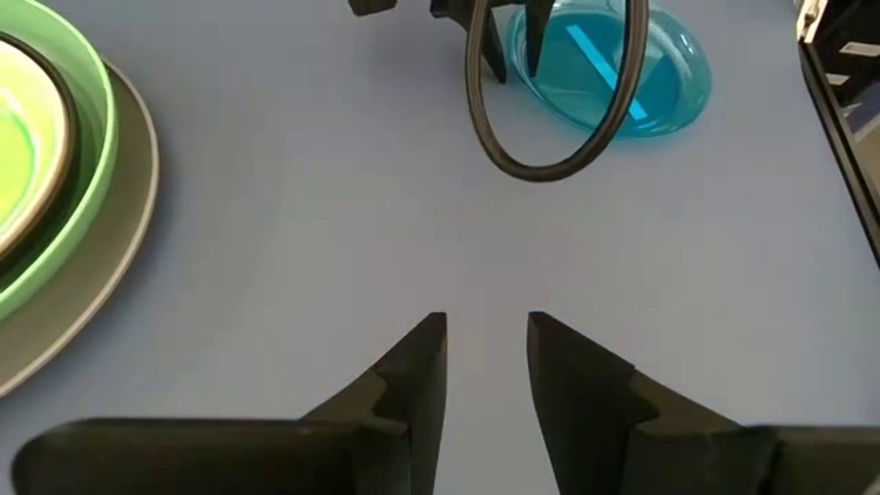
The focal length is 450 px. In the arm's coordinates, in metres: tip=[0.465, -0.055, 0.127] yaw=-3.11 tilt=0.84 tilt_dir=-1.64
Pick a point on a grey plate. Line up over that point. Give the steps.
Grey plate: at (47, 322)
Spot straight below the gripper: (436, 408)
Offset right in the picture ≈ -0.182 m
Offset up in the picture ≈ 0.031 m
Picture right, in the arm's axes = (cos(yaw), sin(yaw)) = (cos(-3.11), sin(-3.11)) = (-1.000, -0.032)
Picture up, in the arm's axes = (-sin(yaw), cos(yaw)) = (0.032, -1.000)
Move = offset right × picture right + offset up × picture up = -0.182 × (-1.000, -0.032) + 0.031 × (0.032, -1.000) = (0.183, -0.025) m
Target = tip + move = (0.465, -0.055) + (0.183, -0.025) = (0.648, -0.080) m
Distance to move = √(0.183² + (-0.025)²) = 0.185 m
Lined up before the move (within 0.02 m)? 0.185 ≥ 0.02, so no
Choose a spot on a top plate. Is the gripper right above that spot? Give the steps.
Top plate: at (35, 114)
Spot straight below the gripper: (436, 408)
Offset right in the picture ≈ -0.222 m
Offset up in the picture ≈ 0.141 m
Picture right, in the arm's axes = (cos(yaw), sin(yaw)) = (cos(-3.11), sin(-3.11)) = (-1.000, -0.032)
Picture up, in the arm's axes = (-sin(yaw), cos(yaw)) = (0.032, -1.000)
Move = offset right × picture right + offset up × picture up = -0.222 × (-1.000, -0.032) + 0.141 × (0.032, -1.000) = (0.227, -0.134) m
Target = tip + move = (0.465, -0.055) + (0.227, -0.134) = (0.692, -0.189) m
Distance to move = √(0.227² + (-0.134)²) = 0.264 m
Lined up (within 0.02 m)? 0.264 ≥ 0.02, so no
